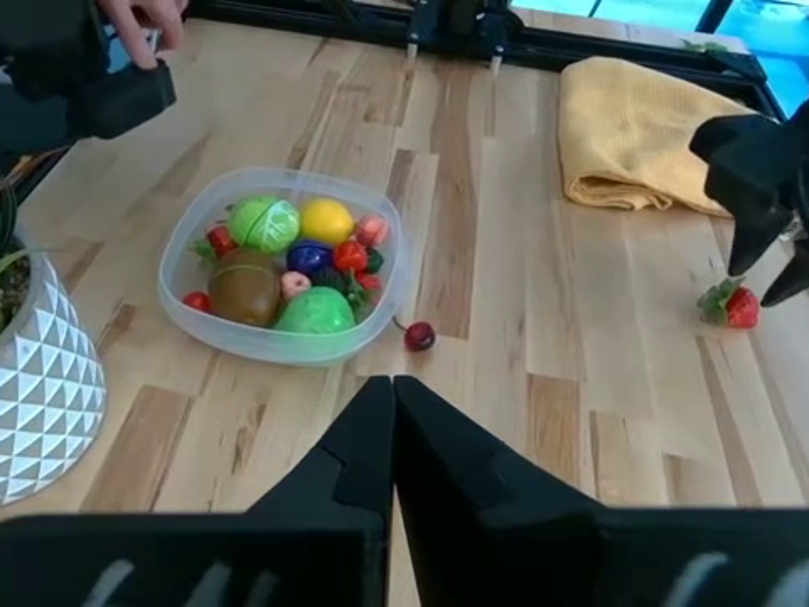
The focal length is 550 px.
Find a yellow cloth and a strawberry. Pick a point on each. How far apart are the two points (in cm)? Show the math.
Yellow cloth: pixel (632, 110), depth ≈ 57.4 cm
Strawberry: pixel (727, 302), depth ≈ 42.6 cm
Offset in the image plane ≈ 20.4 cm
Depth offset = 57.4 - 42.6 = 14.8 cm
Straight-line distance = sqrt(offset in the image plane^2 + depth offset^2) = sqrt(20.4^2 + 14.8^2) = 25.2 cm
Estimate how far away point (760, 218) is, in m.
0.337
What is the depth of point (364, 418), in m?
0.083
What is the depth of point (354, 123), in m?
0.584
